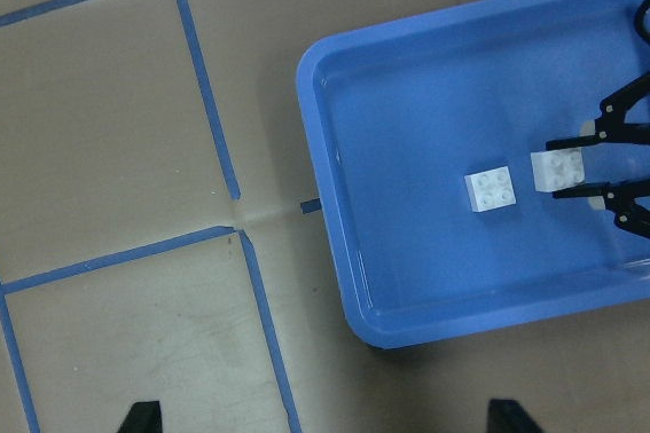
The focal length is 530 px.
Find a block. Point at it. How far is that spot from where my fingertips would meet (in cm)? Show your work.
Where the fingertips would meet: at (327, 405), depth ~ 16.0 cm
Block: at (487, 187), depth ~ 45.9 cm
Ahead = object depth - fingertip depth = 45.9 - 16.0 = 29.9 cm
Right of the fingertips ~ 16.1 cm
Down from the fingertips ~ -8.0 cm
Straight-line distance = sqrt(ahead**2 + right**2 + down**2) = sqrt(29.9**2 + 16.1**2 + (-8.0)**2) = 34.9 cm
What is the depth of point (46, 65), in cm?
52.3
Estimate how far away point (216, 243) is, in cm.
50.0
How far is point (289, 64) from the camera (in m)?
0.503
